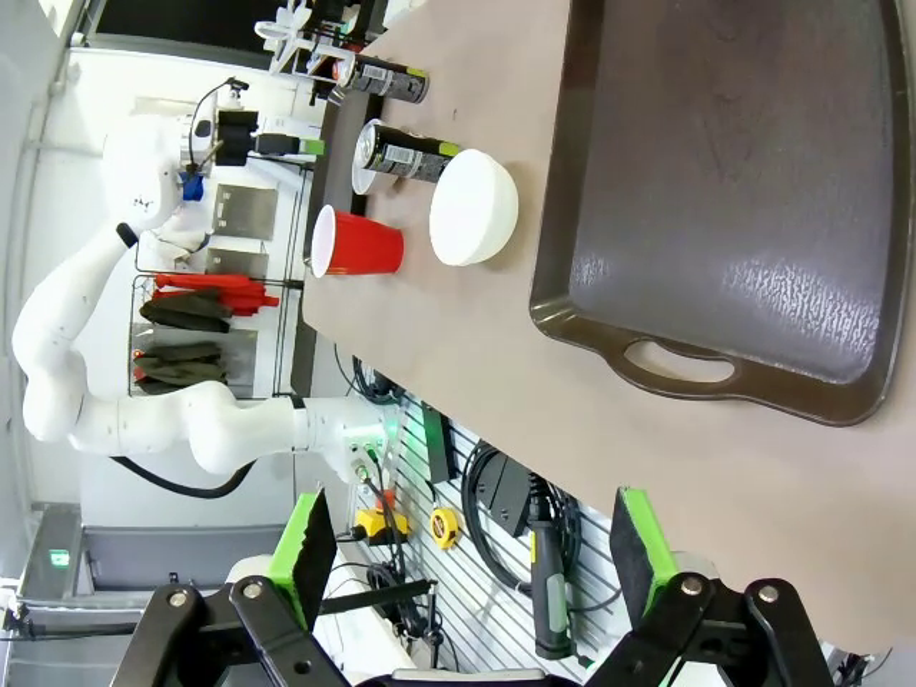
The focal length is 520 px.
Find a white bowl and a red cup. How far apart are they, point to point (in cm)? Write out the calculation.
White bowl: pixel (475, 199), depth ≈ 45.9 cm
Red cup: pixel (351, 244), depth ≈ 64.9 cm
Offset across the image ≈ 15.4 cm
Depth offset = 64.9 - 45.9 = 19.0 cm
Straight-line distance = √(offset across the image² + depth offset²) = √(15.4² + 19.0²) = 24.5 cm
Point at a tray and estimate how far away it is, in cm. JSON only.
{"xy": [730, 199], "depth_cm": 28.9}
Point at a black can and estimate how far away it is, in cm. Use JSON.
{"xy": [387, 149], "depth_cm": 52.4}
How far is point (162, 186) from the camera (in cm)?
62.1
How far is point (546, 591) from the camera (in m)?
0.570
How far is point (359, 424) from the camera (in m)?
1.019
